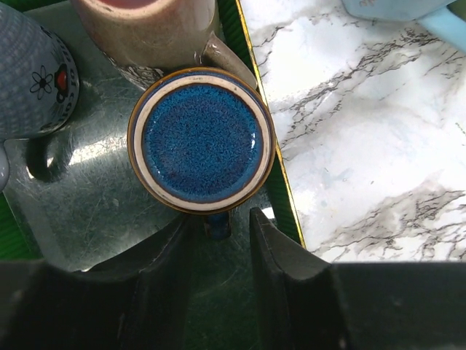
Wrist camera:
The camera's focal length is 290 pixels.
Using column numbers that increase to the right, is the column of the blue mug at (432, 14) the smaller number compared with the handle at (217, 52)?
no

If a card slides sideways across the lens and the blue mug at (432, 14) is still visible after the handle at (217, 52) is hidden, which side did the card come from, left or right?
left

